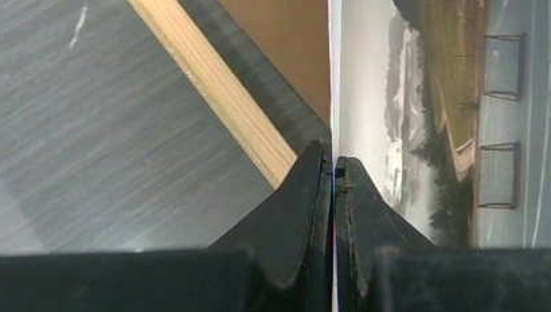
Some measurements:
Pixel (31,214) is at a depth of 32 cm.
Pixel (147,221) sits 32 cm from the camera.
Pixel (278,197) lies at roughly 11 cm from the camera.
In this image, the depth of pixel (297,117) is roughly 32 cm.
Pixel (278,197) and pixel (31,214) sit about 25 cm from each other.
Pixel (24,80) and pixel (297,117) are 14 cm apart.
In this image, the depth of pixel (520,81) is roughly 30 cm.
Of pixel (24,80) and pixel (286,240), the lower depth value goes to pixel (286,240).
